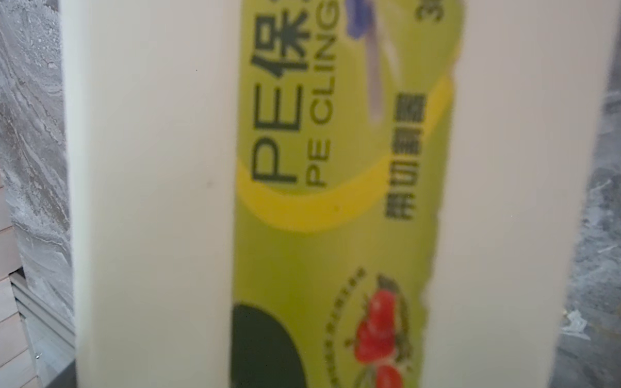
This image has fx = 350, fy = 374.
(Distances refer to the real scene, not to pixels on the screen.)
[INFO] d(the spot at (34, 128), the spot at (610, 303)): 46 centimetres
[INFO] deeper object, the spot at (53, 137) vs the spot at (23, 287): the spot at (23, 287)
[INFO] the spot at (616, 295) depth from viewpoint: 16 centimetres
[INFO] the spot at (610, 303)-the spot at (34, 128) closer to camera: the spot at (610, 303)
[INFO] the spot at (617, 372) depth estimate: 18 centimetres
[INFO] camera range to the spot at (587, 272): 17 centimetres
